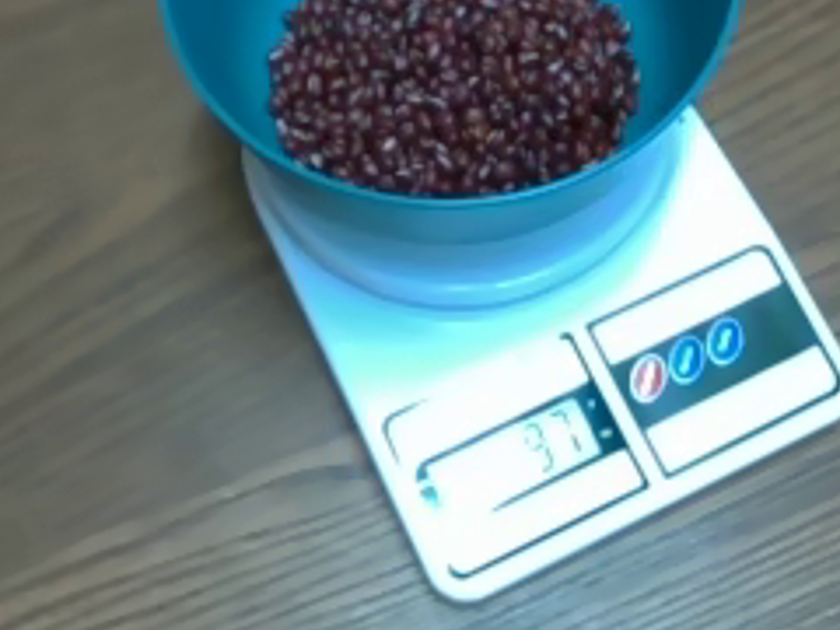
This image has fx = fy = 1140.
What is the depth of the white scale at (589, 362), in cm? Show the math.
Actual span ≈ 15.0 cm
Opposite edges: (342, 387), (747, 197)
Span in pixels = √((747 - 342)² + (387 - 197)²) = 447 px
Depth = focal length × actual span / span in pixels = 1140 × 15.0 / 447 = 38.3 cm
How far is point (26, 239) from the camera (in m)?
0.404
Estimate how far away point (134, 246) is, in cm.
40.3
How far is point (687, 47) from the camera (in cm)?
34.7
